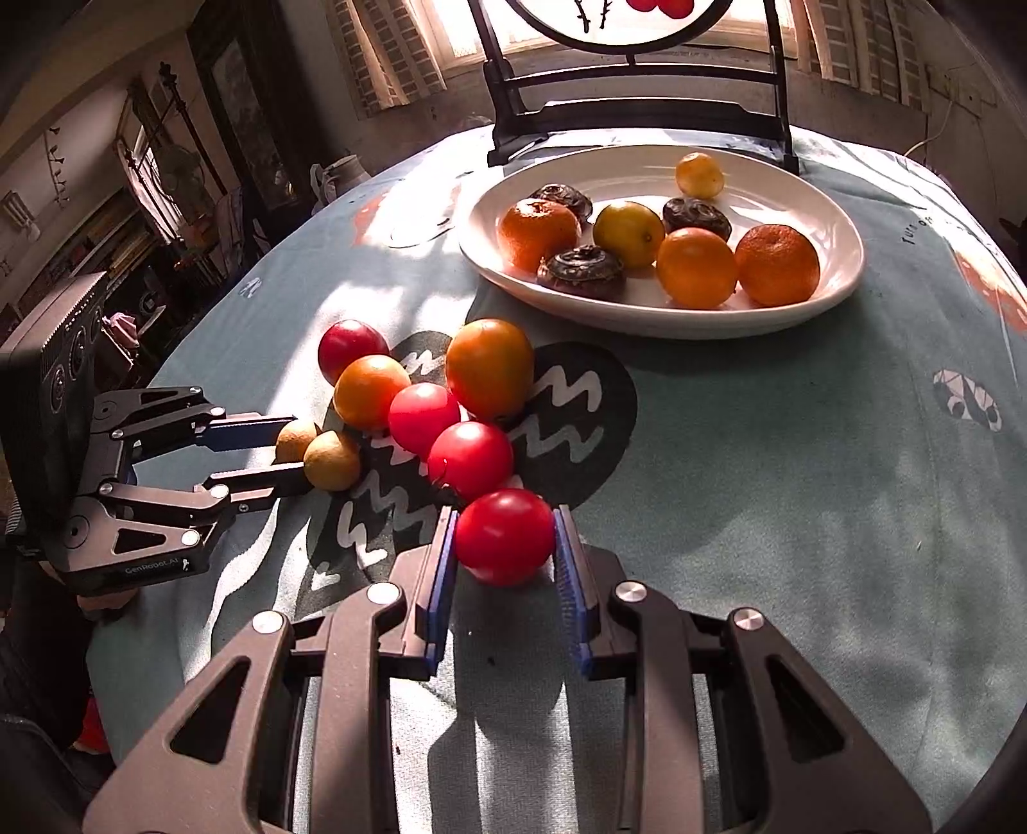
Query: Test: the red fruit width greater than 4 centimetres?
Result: No
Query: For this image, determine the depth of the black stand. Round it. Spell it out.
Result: Thirty-five centimetres
